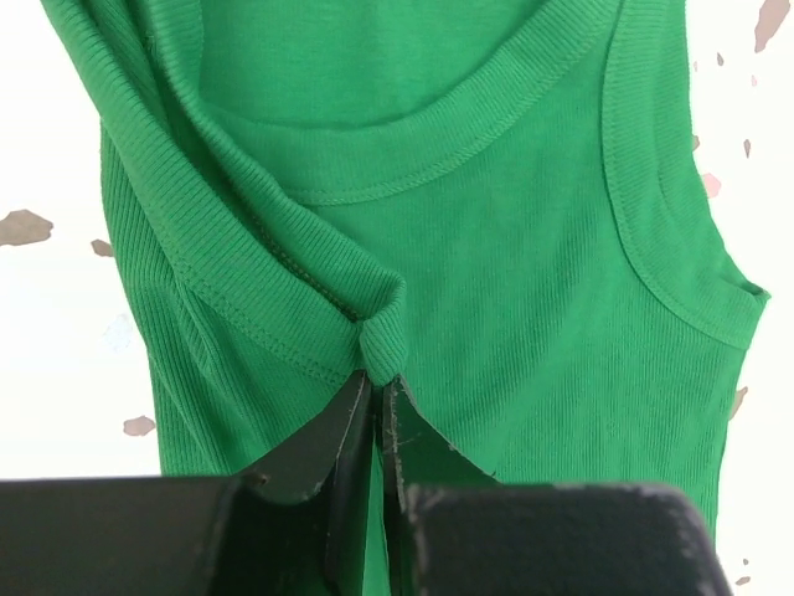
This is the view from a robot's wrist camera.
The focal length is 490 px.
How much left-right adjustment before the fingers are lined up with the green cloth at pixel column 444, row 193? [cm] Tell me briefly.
2 centimeters to the right, roughly.
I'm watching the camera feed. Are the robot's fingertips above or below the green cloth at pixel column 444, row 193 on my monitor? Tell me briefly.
In the image, the robot's fingertips are below the green cloth at pixel column 444, row 193.
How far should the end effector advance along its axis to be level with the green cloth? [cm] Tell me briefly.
Estimated 7 centimeters.
